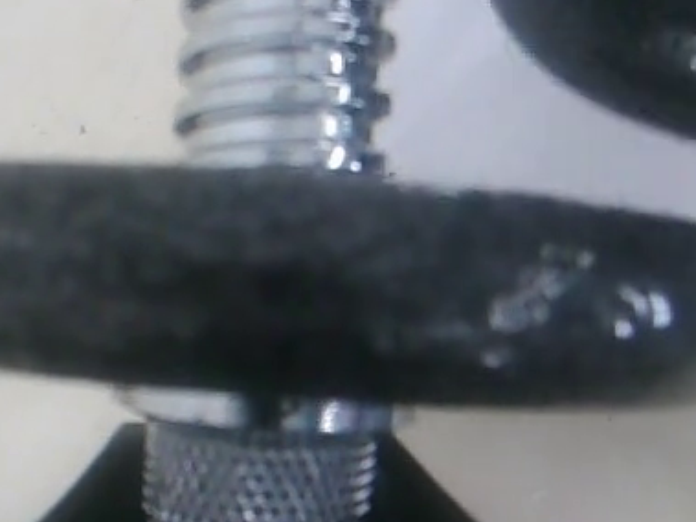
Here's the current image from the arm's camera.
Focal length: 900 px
Q: How far away does point (625, 497) sit from the point where this was shot?
A: Point (625, 497) is at a depth of 20.4 cm.
Q: Tell me if point (283, 502) is nearer to the camera than 4.1 cm. Return a boolean.
A: false
Q: Tell which is farther away: point (21, 107) or point (197, 447).
A: Between point (21, 107) and point (197, 447), the greater distance from the camera belongs to point (21, 107).
Q: If you measured straight from point (283, 502) to point (505, 482) with a ruler, what would you get?
A: The 3D distance between point (283, 502) and point (505, 482) comes to 12.5 cm.
Q: What is the direct line distance between point (461, 46) and point (21, 107)?
A: The straight-line distance between point (461, 46) and point (21, 107) is 11.6 cm.
Q: How far from the camera would you say point (68, 94) is?
A: In camera coordinates, point (68, 94) has a depth of 22.9 cm.
